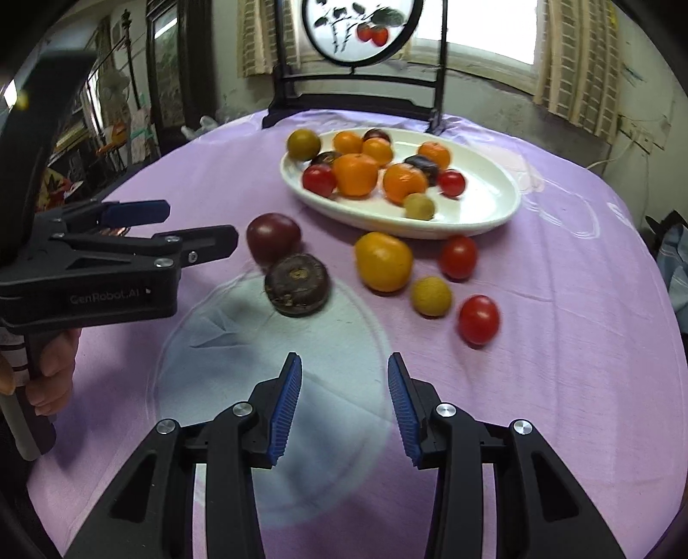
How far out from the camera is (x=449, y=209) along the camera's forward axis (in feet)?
0.781

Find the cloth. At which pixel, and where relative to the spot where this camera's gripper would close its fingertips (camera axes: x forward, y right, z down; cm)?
[267,365], offset (1.9, -4.7, 0.6)

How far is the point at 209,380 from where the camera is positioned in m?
0.140

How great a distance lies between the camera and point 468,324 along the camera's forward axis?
146 millimetres

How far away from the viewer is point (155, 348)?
0.499 ft

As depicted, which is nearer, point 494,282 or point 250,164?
point 494,282

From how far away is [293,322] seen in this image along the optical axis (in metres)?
0.168

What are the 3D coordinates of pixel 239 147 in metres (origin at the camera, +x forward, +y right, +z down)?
(0.377, -0.180, -0.249)

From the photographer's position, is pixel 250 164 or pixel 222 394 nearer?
pixel 222 394

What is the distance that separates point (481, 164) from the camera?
0.279 meters

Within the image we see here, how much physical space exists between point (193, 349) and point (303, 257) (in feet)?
0.322

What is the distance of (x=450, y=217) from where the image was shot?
9.00 inches

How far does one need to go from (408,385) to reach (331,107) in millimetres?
559

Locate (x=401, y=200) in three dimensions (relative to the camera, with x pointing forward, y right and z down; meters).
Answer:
(0.228, 0.052, -0.084)

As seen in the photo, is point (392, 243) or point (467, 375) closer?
point (467, 375)

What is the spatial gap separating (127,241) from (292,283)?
0.337 ft

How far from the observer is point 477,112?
2.529ft

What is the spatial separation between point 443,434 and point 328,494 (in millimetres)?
74
